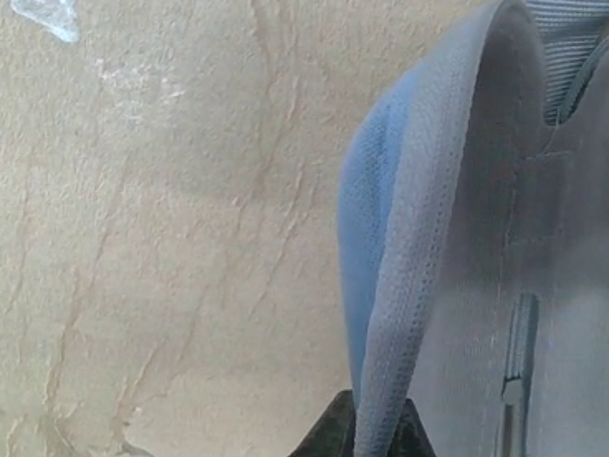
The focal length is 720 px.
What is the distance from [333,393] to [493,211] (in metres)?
0.082

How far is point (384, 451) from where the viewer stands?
103 mm

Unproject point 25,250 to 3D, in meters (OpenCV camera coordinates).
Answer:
(-0.074, 0.007, 0.206)

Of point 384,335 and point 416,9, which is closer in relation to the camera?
point 384,335

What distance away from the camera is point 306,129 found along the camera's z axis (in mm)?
176

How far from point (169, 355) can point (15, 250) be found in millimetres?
50

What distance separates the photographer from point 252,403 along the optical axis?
22.3 cm

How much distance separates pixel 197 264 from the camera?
0.657 ft

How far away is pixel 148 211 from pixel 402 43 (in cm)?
7.9

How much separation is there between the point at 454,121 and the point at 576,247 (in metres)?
0.096

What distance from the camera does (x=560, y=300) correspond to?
0.188 metres

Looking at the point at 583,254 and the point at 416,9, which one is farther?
the point at 583,254

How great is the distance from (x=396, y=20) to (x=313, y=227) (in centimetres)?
5.7

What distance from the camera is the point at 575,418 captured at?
204 mm

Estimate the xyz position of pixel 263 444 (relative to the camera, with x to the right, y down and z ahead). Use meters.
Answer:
(-0.013, 0.070, 0.232)

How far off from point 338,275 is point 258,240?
23mm

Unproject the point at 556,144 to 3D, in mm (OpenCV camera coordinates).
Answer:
(61, -20, 167)

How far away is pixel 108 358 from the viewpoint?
0.222 m

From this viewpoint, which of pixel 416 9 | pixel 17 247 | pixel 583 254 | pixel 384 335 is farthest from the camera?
pixel 17 247

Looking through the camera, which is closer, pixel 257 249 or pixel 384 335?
pixel 384 335

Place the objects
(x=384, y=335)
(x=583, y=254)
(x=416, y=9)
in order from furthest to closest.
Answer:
(x=583, y=254) → (x=416, y=9) → (x=384, y=335)

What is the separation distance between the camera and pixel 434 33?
0.161 meters

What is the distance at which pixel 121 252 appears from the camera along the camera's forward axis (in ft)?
0.663
